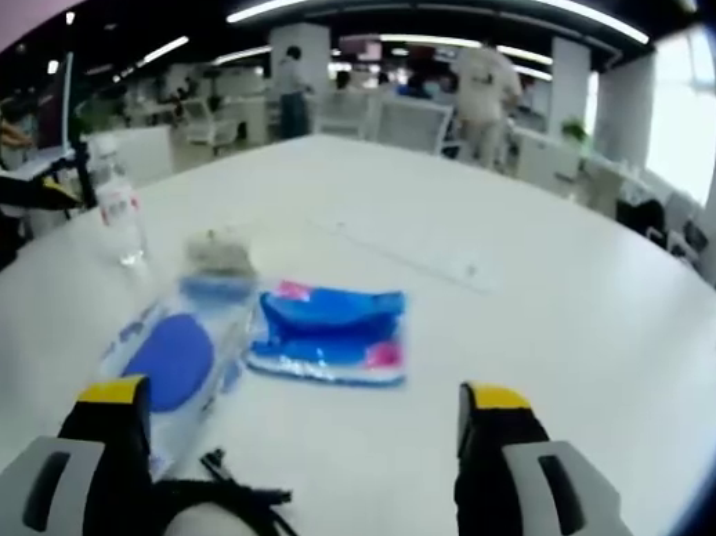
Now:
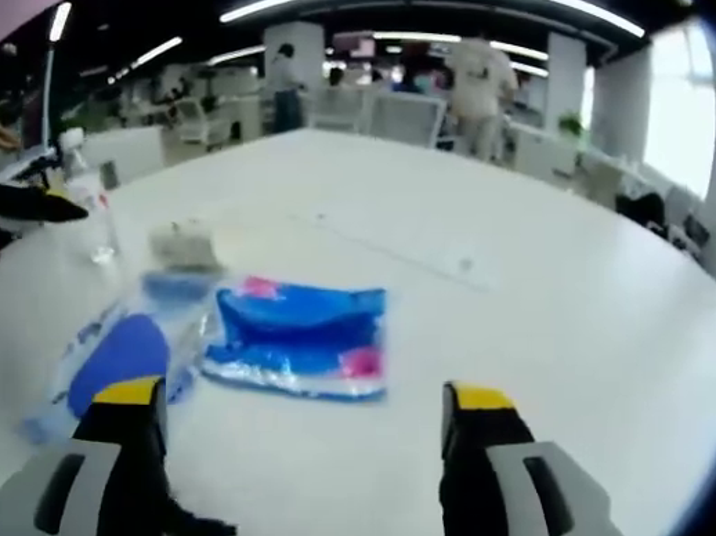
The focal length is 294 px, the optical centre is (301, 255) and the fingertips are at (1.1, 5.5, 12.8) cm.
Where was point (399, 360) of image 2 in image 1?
[415, 353]
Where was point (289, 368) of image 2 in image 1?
[323, 360]
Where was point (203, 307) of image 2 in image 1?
[245, 308]
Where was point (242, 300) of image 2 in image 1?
[281, 302]
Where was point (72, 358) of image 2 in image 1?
[115, 355]
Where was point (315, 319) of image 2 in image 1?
[344, 319]
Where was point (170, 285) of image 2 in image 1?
[209, 287]
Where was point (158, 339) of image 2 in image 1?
[201, 336]
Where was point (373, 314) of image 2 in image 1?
[394, 313]
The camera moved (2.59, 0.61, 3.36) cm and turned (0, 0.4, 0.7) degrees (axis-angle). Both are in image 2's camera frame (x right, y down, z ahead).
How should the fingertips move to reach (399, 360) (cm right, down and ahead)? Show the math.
Same point in image 1: (415, 353)
Lens distortion: too large to triangulate
Depth ≈ 20.0 cm
Right of the camera ≈ 7.3 cm
Down from the camera ≈ 7.9 cm
Offset = (right, down, depth) − fingertips = (7.3, 7.9, 20.0) − (1.1, 5.5, 12.8) = (6.2, 2.4, 7.2) cm
Between the fingers? no
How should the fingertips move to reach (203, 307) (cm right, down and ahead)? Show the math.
Same point in image 1: (245, 308)
Lens distortion: small
With the camera's turn undone = (245, 308) rotated by (0, -0.4, -0.7) degrees = (244, 309)
Disparity in x = 244 − 203 = 41 px
Pixels from centre = 244 − 301 = -57 px
Depth = (focal length × move right − pixels from centre × move ahead) ÷ disparity = (294 × 2.59 − (-57) × 3.36) ÷ 41 = (761.46 − (-191.52)) ÷ 41 = 952.98 ÷ 41 = 23.2 cm
Right of the camera ≈ -8.1 cm
Down from the camera ≈ 4.3 cm
Offset = (right, down, depth) − fingertips = (-8.1, 4.3, 23.2) − (1.1, 5.5, 12.8) = (-9.2, -1.2, 10.4) cm
Between the fingers? no
